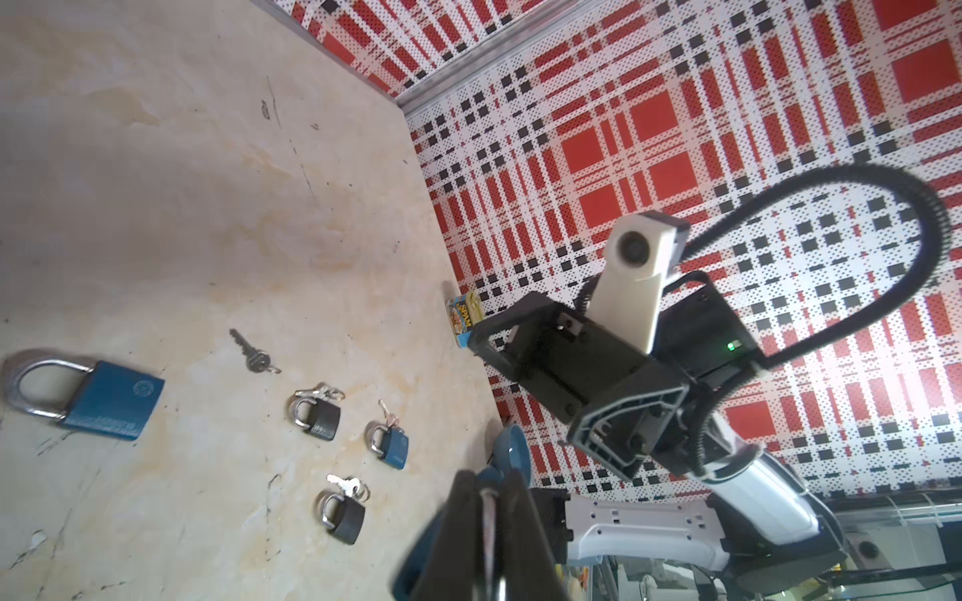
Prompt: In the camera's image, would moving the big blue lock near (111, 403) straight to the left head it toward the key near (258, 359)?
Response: no

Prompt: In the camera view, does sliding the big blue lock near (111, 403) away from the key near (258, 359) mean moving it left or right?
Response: left

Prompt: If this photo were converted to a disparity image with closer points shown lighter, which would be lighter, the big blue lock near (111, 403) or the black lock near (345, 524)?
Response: the big blue lock

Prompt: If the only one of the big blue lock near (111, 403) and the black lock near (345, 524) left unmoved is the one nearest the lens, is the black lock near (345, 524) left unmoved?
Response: no

